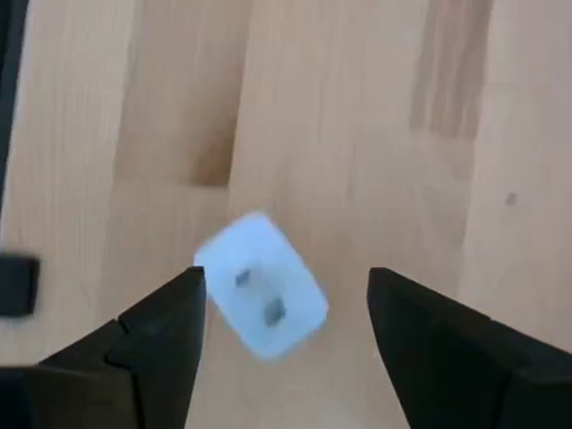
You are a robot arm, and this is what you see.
Question: The small white plug block — depth? (in inches) No need to be exact. Answer in a sentence.
Answer: Along the camera's viewing axis, the small white plug block is 6 inches out.

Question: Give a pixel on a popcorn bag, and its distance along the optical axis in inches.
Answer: I don't see any popcorn bag in this image.

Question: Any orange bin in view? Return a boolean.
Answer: False

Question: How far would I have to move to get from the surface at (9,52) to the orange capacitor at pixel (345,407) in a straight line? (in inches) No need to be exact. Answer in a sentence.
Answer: No orange capacitor in view, so I can't say.

Question: Depth of the surface at (558,111) from the viewer? (in inches) No need to be exact. Answer in a sentence.
Answer: The z-distance from the camera to the surface at (558,111) is 7 inches.

